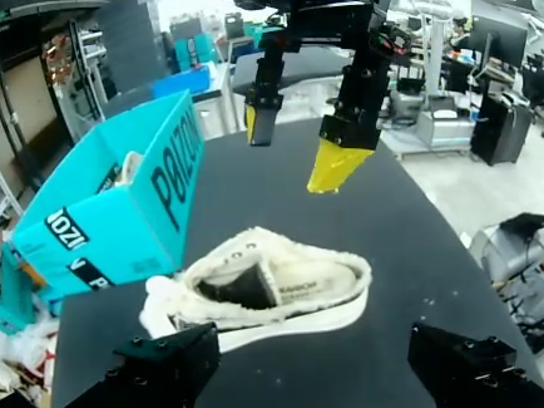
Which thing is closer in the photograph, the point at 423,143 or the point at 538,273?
the point at 538,273

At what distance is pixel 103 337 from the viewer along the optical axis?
0.296 meters

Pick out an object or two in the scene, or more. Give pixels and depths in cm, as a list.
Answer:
- teal shoebox (110, 217): 28.5 cm
- shoe (268, 291): 23.6 cm

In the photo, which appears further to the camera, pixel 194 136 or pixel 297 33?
pixel 194 136

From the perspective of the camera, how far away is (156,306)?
25.1 centimetres

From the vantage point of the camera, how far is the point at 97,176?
551 millimetres

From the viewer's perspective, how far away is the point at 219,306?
213mm

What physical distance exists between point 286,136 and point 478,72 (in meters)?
1.978

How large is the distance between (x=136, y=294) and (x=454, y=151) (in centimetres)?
226.2

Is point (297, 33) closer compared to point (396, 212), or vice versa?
point (297, 33)

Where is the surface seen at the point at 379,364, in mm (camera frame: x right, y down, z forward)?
(106, 164, 220)

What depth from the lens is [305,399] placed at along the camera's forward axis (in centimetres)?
20.8

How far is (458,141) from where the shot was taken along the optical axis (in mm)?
1666

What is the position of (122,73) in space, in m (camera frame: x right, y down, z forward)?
(-0.976, -0.843, 1.342)

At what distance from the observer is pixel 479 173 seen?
1.553m

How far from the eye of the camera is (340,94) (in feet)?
0.421

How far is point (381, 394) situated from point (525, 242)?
1.043 m

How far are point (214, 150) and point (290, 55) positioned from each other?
137.9cm
